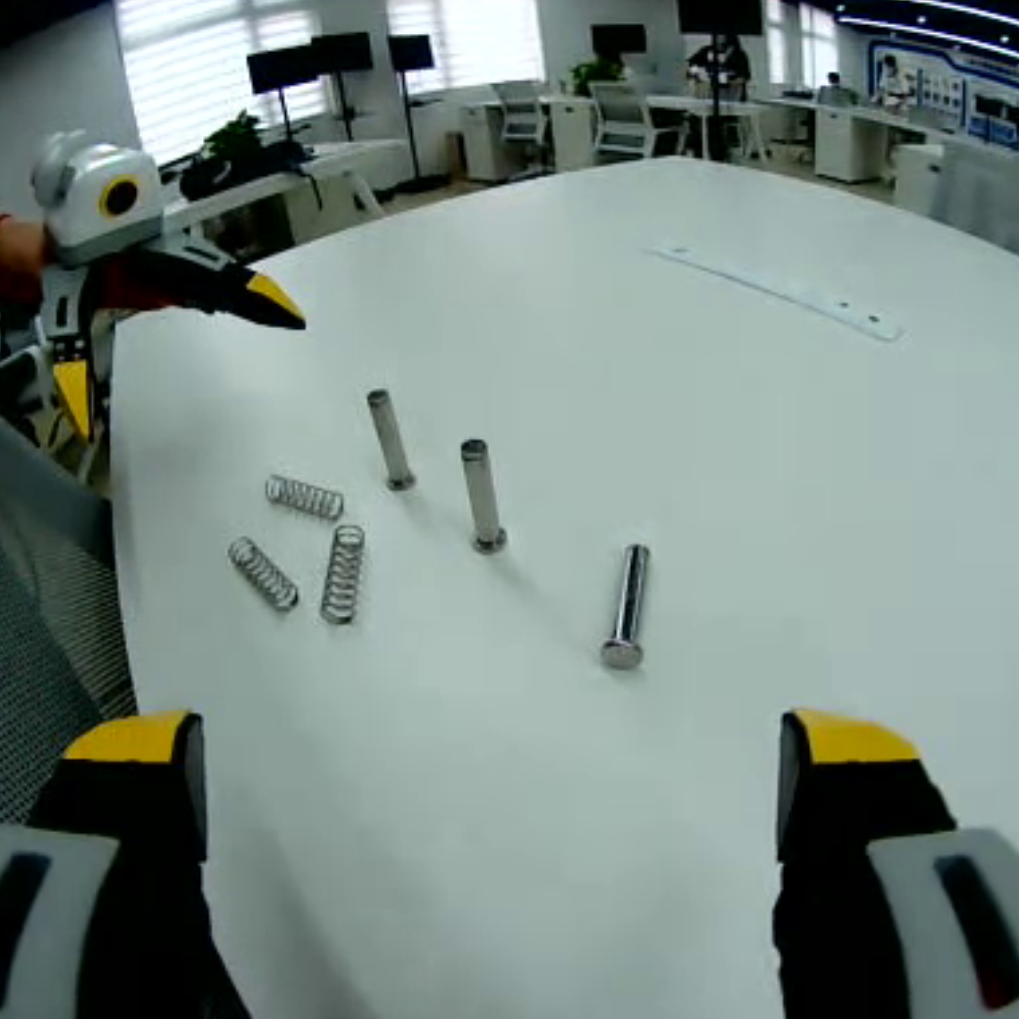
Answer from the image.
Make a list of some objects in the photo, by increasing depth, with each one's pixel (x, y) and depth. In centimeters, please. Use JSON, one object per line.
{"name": "metal pin", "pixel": [623, 650], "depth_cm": 20.8}
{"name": "metal spring", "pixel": [339, 602], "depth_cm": 25.0}
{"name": "metal spring", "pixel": [266, 577], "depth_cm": 26.4}
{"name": "metal pin", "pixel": [489, 537], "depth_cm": 26.9}
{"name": "metal pin", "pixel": [379, 403], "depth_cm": 28.6}
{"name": "metal spring", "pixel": [320, 502], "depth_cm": 30.7}
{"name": "white plastic strip", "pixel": [840, 309], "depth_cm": 44.3}
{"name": "white office chair", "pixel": [626, 119], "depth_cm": 322.5}
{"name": "black monitor", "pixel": [269, 71], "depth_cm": 331.4}
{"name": "green potted plant", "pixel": [585, 73], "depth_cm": 345.9}
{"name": "white cabinet", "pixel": [572, 122], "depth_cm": 347.2}
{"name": "black monitor", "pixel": [349, 52], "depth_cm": 356.4}
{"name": "black monitor", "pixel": [406, 52], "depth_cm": 385.7}
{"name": "white cabinet", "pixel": [848, 148], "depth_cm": 389.8}
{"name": "white office chair", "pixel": [524, 119], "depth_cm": 393.5}
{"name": "black monitor", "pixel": [612, 41], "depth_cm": 457.7}

